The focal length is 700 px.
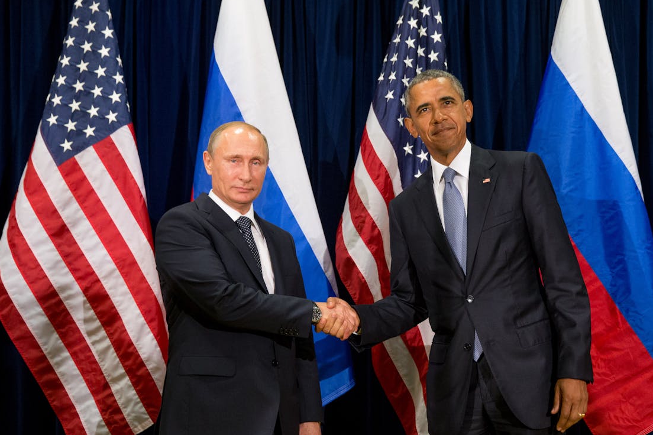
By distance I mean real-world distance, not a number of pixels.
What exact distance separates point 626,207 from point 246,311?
1.80m

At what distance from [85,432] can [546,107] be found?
2.46 meters

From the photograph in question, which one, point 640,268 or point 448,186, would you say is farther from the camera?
point 640,268

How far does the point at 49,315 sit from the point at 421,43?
80.8 inches

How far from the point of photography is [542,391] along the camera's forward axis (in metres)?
2.19

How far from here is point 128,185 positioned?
307 cm

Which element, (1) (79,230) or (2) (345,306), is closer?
(2) (345,306)

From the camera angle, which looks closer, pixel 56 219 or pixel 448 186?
pixel 448 186

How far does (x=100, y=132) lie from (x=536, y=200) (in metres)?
1.90

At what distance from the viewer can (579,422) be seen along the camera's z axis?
11.4 feet

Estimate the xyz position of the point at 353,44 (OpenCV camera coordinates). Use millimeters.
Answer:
(144, -924, 3701)

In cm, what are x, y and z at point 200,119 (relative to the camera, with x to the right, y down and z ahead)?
(-66, -52, 368)

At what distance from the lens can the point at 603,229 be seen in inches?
119

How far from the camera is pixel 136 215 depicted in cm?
304

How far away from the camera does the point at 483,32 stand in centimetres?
364

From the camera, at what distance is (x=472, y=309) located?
2.26 metres

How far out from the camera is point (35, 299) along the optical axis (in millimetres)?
2933

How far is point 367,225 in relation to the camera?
3.15m

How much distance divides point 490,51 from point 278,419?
7.64 ft

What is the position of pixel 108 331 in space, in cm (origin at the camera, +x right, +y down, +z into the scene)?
(-91, 47, 295)

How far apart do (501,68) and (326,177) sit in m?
1.10
